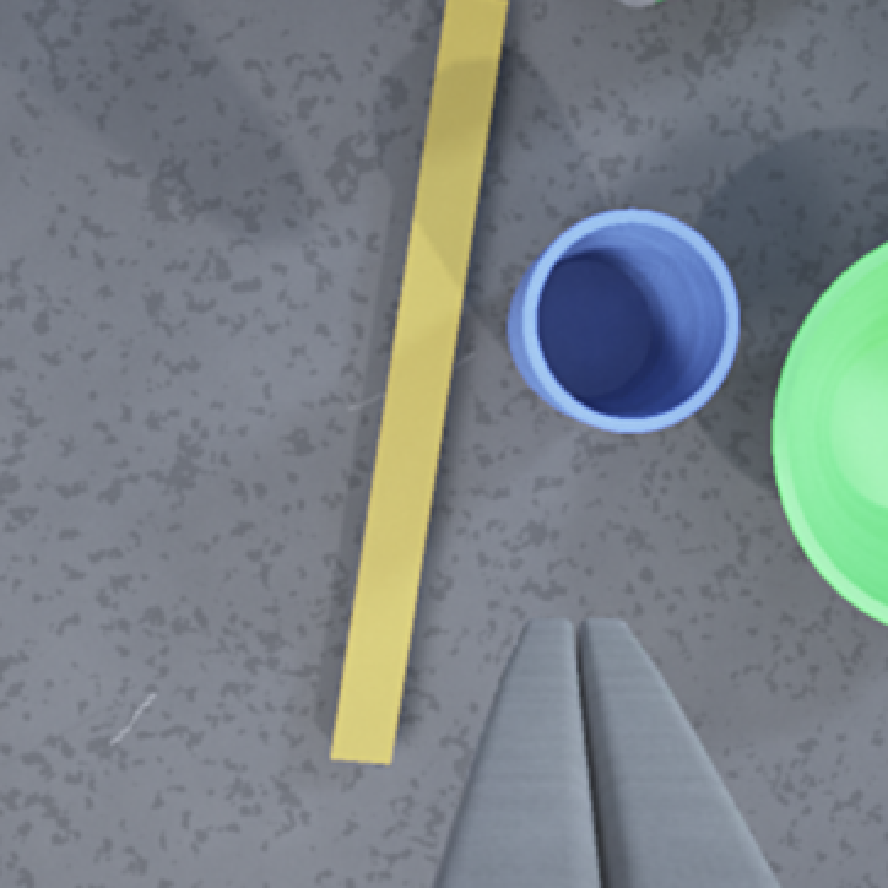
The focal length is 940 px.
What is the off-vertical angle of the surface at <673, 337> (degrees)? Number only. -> 6
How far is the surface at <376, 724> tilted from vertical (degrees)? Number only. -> 90
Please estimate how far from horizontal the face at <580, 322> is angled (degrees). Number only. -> 0
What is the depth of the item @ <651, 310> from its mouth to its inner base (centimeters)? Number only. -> 4.5
